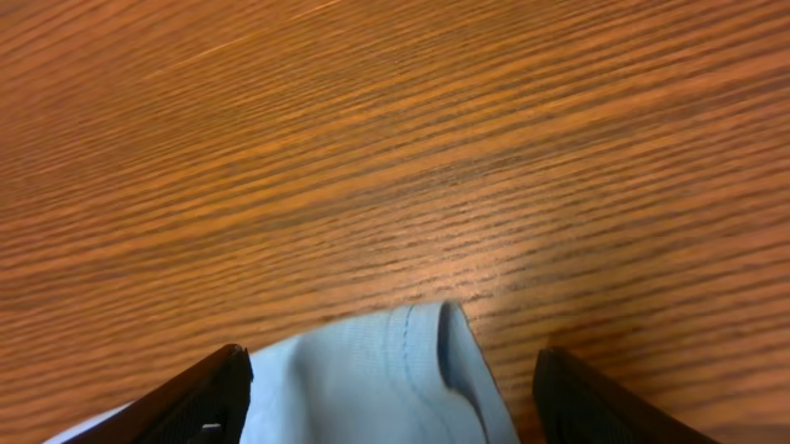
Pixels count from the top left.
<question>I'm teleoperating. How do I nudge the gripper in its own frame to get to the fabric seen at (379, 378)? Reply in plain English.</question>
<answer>The displacement from the fingertips to the fabric in the end-effector frame is 0.3 cm to the left, 1.8 cm down and 1.4 cm forward.</answer>
